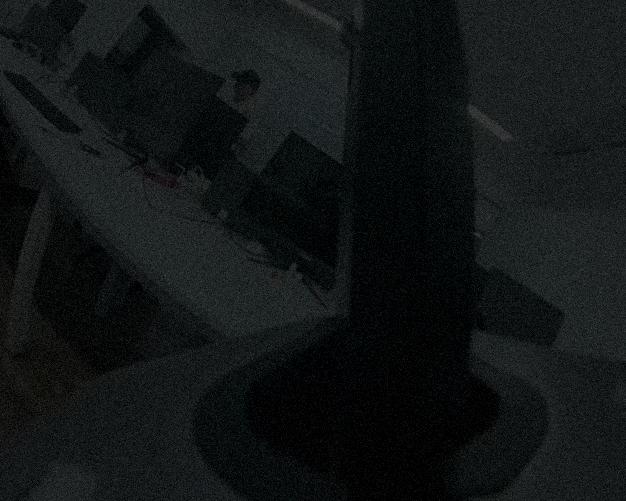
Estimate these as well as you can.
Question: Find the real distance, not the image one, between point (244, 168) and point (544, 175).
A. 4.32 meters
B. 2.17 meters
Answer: A. 4.32 meters

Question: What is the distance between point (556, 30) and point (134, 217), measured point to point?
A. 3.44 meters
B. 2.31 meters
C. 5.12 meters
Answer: A. 3.44 meters

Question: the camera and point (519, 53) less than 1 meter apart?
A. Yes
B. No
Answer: B. No

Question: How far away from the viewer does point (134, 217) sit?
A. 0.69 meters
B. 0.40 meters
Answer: A. 0.69 meters

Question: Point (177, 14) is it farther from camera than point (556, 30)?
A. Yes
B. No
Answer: A. Yes

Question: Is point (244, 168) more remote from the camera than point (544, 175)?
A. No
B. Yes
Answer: A. No

